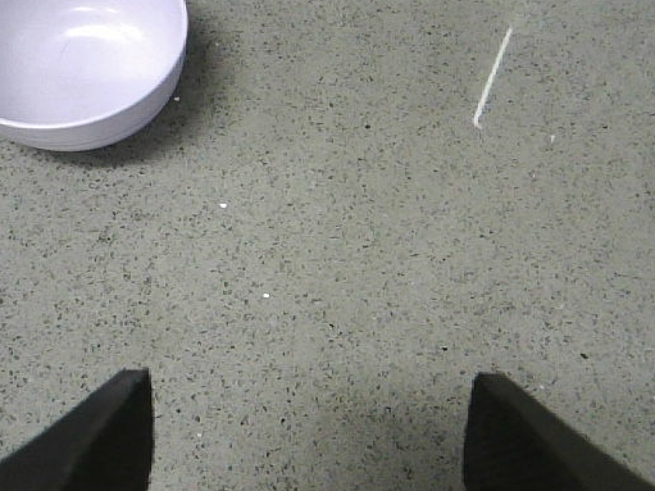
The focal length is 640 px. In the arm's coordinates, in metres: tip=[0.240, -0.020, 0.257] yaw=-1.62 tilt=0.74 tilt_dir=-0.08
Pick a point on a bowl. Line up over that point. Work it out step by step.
Bowl: at (66, 60)
Going straight down, the gripper lands at: (293, 472)
Offset right in the picture ≈ -0.141 m
Offset up in the picture ≈ 0.234 m
Picture right, in the arm's axes = (cos(yaw), sin(yaw)) = (cos(-1.62), sin(-1.62)) = (-0.049, -0.999)
Picture up, in the arm's axes = (-sin(yaw), cos(yaw)) = (0.999, -0.049)
Move = offset right × picture right + offset up × picture up = -0.141 × (-0.049, -0.999) + 0.234 × (0.999, -0.049) = (0.241, 0.129) m
Goal = tip + move = (0.240, -0.020) + (0.241, 0.129) = (0.481, 0.109) m
Length of the move = √(0.241² + 0.129²) = 0.273 m
Lined up before the move (within 0.02 m)? 0.273 ≥ 0.02, so no
